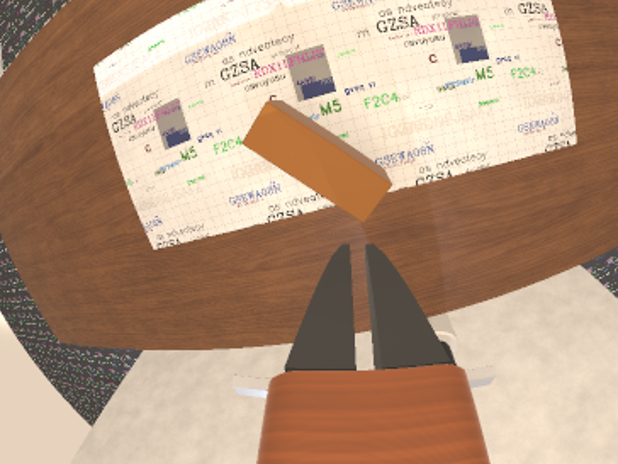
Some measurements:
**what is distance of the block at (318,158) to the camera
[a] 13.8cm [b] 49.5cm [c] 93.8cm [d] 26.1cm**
d

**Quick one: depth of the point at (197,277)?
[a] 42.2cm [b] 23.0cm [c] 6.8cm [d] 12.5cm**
a

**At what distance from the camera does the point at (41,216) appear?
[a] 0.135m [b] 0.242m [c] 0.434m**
c

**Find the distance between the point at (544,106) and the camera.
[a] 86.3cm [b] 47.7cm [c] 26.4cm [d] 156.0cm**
c

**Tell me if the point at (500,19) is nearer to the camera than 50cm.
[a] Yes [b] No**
a

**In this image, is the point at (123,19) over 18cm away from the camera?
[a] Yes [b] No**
a

